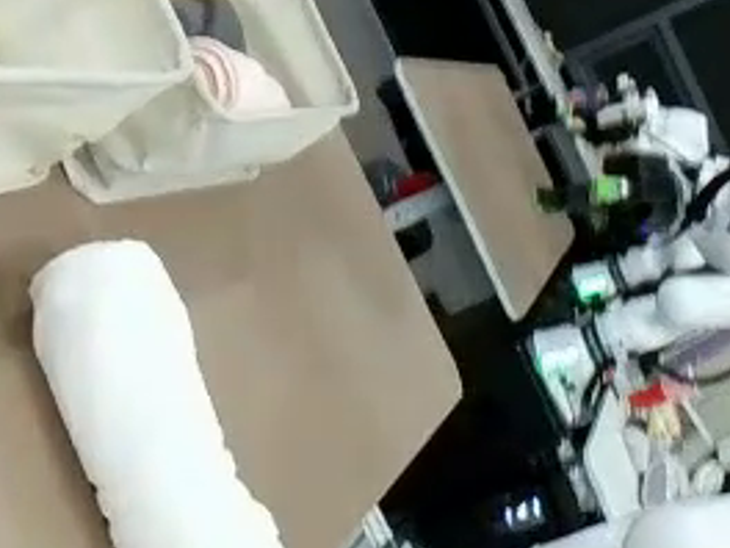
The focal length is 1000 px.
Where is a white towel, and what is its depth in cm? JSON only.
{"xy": [150, 424], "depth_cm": 50.6}
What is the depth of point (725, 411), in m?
3.106
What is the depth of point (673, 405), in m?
2.869
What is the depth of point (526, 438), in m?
2.170
